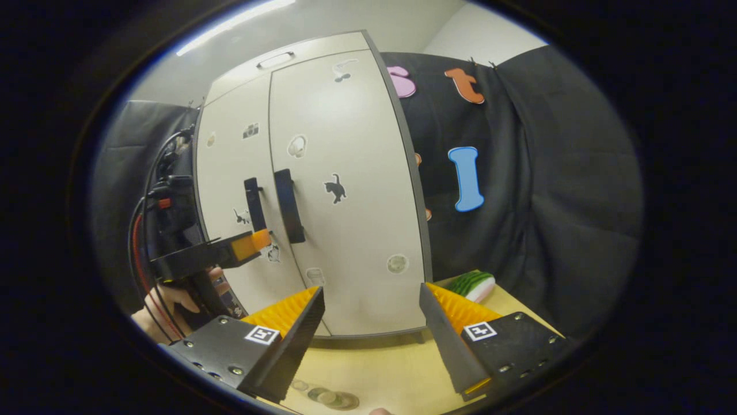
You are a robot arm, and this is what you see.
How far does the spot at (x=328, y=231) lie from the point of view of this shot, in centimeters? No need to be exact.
around 34 cm

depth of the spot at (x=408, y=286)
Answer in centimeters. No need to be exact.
around 35 cm

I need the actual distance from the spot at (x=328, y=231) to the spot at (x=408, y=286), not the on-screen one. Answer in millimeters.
around 211 mm

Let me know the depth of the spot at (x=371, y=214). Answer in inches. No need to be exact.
around 13 in

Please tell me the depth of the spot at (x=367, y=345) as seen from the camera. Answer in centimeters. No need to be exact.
around 45 cm

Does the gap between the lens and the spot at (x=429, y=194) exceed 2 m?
nope

